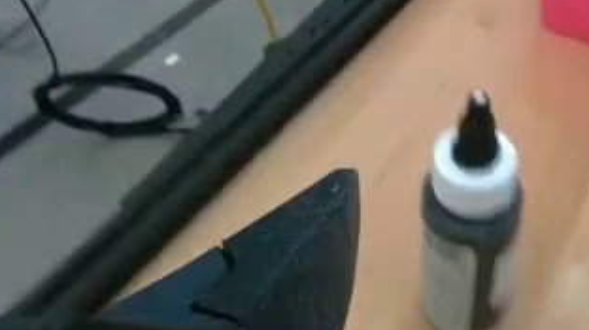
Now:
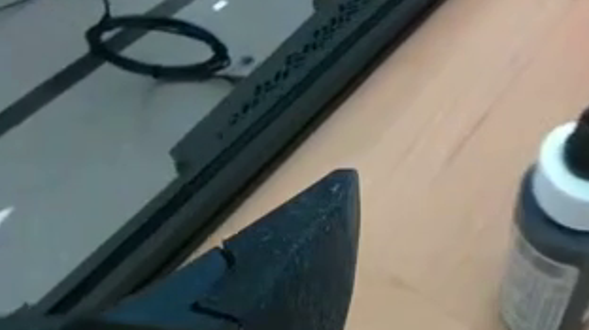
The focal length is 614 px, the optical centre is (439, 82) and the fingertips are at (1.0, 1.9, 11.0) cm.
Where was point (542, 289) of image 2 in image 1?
[450, 278]
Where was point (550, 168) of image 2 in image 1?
[442, 165]
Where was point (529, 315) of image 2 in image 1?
[444, 305]
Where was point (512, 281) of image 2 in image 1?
[427, 274]
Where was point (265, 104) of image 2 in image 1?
[206, 139]
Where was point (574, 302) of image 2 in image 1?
[479, 288]
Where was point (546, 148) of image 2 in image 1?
[438, 147]
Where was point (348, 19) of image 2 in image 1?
[291, 60]
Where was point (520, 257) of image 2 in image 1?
[428, 249]
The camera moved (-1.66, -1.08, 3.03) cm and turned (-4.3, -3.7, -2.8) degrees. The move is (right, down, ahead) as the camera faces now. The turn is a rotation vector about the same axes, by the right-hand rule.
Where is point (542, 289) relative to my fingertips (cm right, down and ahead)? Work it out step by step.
Same point in image 1: (450, 278)
Lens distortion: small
With the camera's turn undone = (450, 278) rotated by (4.3, 3.7, 2.8) degrees = (481, 230)
Shift in x = 481 - 542 = -61 px
Pixels from centre = 481 - 439 = 42 px
Depth = (focal length × move right - pixels from centre × move ahead) / shift = (614 × (-1.66) - 42 × 3.03) / (-61) = (-1019.24 - 127.26) / (-61) = -1146.5 / (-61) = 18.8 cm
Right of the camera = (x - centre x) × depth / focal length = (542 - 439) × 18.8 / 614 = 3.2 cm
Down from the camera = (y - centre y) × depth / focal length = (289 - 82) × 18.8 / 614 = 6.3 cm
Offset = (right, down, depth) - fingertips = (3.2, 6.3, 18.8) - (1.0, 1.9, 11.0) = (2.2, 4.4, 7.8) cm
Would closing now pinch that exact spot? no
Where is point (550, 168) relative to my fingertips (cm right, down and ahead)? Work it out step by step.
Same point in image 1: (442, 165)
Lens distortion: small
With the camera's turn undone = (442, 165) rotated by (4.3, 3.7, 2.8) degrees = (479, 120)
Shift in x = 479 - 550 = -71 px
Pixels from centre = 479 - 439 = 40 px
Depth = (focal length × move right - pixels from centre × move ahead) / shift = (614 × (-1.66) - 40 × 3.03) / (-71) = (-1019.24 - 121.2) / (-71) = -1140.44 / (-71) = 16.1 cm
Right of the camera = (x - centre x) × depth / focal length = (550 - 439) × 16.1 / 614 = 2.9 cm
Down from the camera = (y - centre y) × depth / focal length = (168 - 82) × 16.1 / 614 = 2.3 cm
Offset = (right, down, depth) - fingertips = (2.9, 2.3, 16.1) - (1.0, 1.9, 11.0) = (1.9, 0.4, 5.1) cm
Would closing now pinch that exact spot? no
